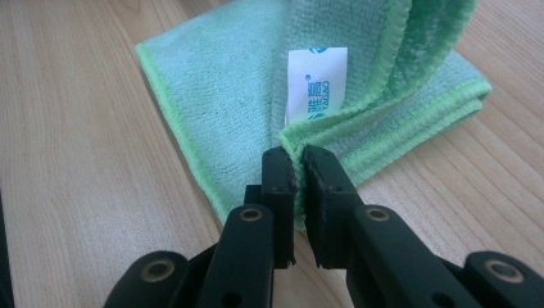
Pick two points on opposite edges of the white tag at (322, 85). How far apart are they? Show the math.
Real size ≈ 2.0 cm
Opposite edges: (289, 84), (344, 87)
Size in the image = sqrt((344 - 289)^2 + (87 - 84)^2) = 55 px
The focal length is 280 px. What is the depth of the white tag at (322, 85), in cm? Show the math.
Distance = focal length * real size / size in the image = 280 * 2.0 / 55 = 10.2 cm
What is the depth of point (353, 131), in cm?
10.2
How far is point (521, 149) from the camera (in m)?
0.119
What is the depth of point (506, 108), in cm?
12.7
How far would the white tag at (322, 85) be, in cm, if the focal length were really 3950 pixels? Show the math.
Distance = focal length * real size / size in the image = 3950 * 2.0 / 55 = 143.6 cm
